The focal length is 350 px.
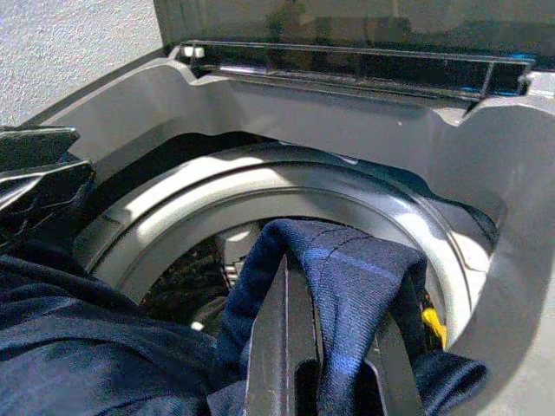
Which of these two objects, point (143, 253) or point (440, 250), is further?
point (143, 253)

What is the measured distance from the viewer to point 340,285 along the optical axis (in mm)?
76

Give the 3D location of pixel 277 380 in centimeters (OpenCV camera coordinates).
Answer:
(0.0, 3.1, 6.3)

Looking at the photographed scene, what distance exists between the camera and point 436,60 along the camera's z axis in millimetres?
260

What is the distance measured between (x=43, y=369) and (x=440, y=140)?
0.27 m

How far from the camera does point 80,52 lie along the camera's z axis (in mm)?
371

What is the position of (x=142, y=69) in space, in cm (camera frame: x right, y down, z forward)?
(-15.2, -15.1, 39.4)

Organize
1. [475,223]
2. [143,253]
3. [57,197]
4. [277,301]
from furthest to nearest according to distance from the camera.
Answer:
1. [143,253]
2. [475,223]
3. [57,197]
4. [277,301]

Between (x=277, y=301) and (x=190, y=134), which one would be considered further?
(x=190, y=134)

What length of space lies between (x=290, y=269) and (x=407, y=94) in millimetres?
237

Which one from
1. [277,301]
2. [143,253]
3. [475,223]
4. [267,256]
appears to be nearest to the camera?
[277,301]

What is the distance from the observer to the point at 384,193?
378mm

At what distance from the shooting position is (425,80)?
27.1 centimetres

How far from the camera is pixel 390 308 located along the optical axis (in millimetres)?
79

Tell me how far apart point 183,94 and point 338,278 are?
377 millimetres

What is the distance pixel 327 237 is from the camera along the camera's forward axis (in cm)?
9.5

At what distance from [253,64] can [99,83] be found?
6.75 inches

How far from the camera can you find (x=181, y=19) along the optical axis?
39.8 cm

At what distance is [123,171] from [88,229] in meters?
0.08

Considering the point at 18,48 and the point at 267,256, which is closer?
the point at 267,256

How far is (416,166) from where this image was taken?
285 mm

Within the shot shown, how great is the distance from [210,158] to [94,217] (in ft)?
0.51

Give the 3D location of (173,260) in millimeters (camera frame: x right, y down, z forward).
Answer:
(-139, 75, 466)
